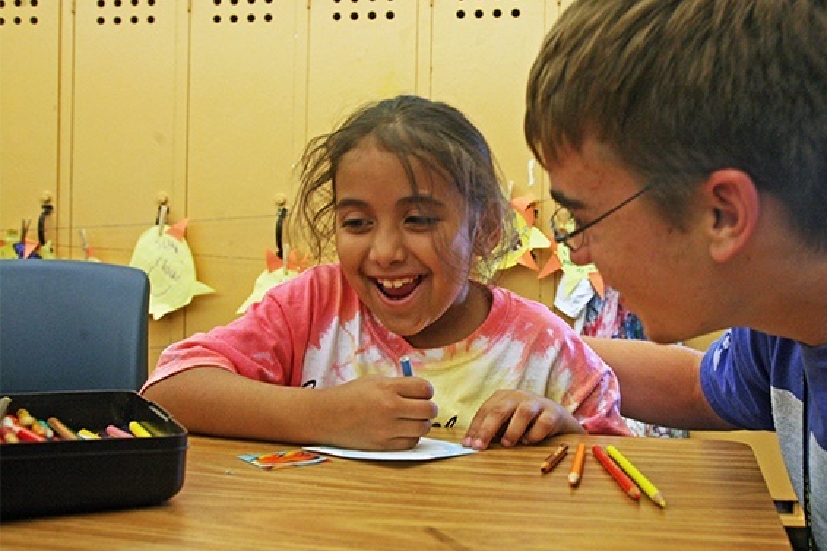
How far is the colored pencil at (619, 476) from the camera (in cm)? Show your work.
Opposite edges: (592, 446), (639, 500)
Real size parallel to the image plane ≈ 6.6 cm
Size in the image = √((639 − 592)² + (500 − 446)²) = 72 px
Focal length ≈ 930 px
Depth = focal length × real size ÷ size in the image = 930 × 6.6 ÷ 72 = 85.2 cm
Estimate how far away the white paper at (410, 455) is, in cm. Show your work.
Opposite edges: (304, 449), (475, 451)
Real size parallel to the image plane ≈ 17.5 cm
Size in the image = √((475 − 304)² + (451 − 449)²) = 171 px
Depth = focal length × real size ÷ size in the image = 930 × 17.5 ÷ 171 = 95.2 cm
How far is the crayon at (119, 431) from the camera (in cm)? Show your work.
Opposite edges: (105, 427), (134, 437)
Real size parallel to the image plane ≈ 2.7 cm
Size in the image = √((134 − 105)² + (437 − 427)²) = 31 px
Depth = focal length × real size ÷ size in the image = 930 × 2.7 ÷ 31 = 81.0 cm
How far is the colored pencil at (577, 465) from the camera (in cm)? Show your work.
Opposite edges: (584, 443), (572, 487)
Real size parallel to the image plane ≈ 4.3 cm
Size in the image = √((584 − 572)² + (487 − 443)²) = 46 px
Depth = focal length × real size ÷ size in the image = 930 × 4.3 ÷ 46 = 86.9 cm
